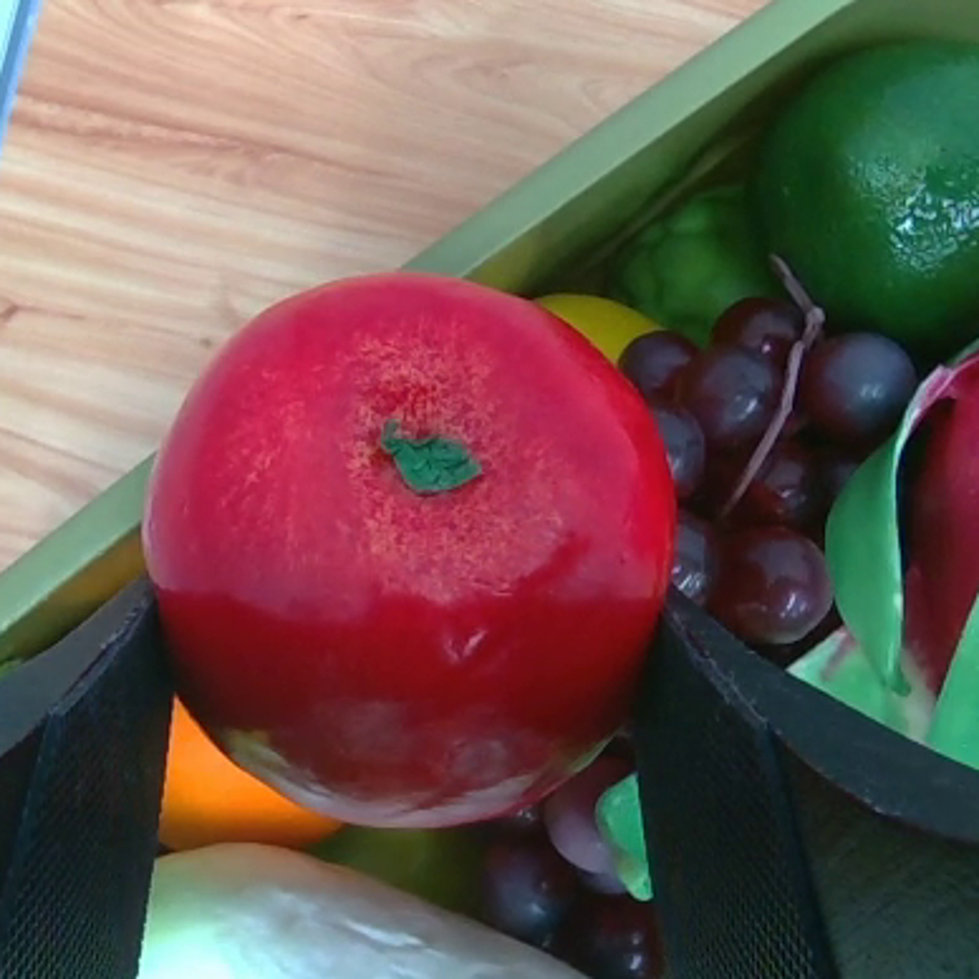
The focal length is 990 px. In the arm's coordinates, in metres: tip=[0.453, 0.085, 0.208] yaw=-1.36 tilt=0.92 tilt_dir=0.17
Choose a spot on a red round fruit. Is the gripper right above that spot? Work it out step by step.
Red round fruit: pixel (410, 523)
Spot straight below the gripper: (410, 602)
Error right in the picture ~ -0.003 m
Error up in the picture ~ 0.012 m
Picture right, in the arm's axes = (cos(yaw), sin(yaw)) = (cos(-1.36), sin(-1.36)) = (0.209, -0.978)
Picture up, in the arm's axes = (-sin(yaw), cos(yaw)) = (0.978, 0.209)
Move = error right * picture right + error up * picture up = -0.003 * (0.209, -0.978) + 0.012 * (0.978, 0.209) = (0.011, 0.005) m
New position = tip + move = (0.453, 0.085) + (0.011, 0.005) = (0.464, 0.090) m
Length of the move = sqrt(0.011**2 + 0.005**2) = 0.012 m
Lined up (within 0.02 m)? 0.012 < 0.02, so yes
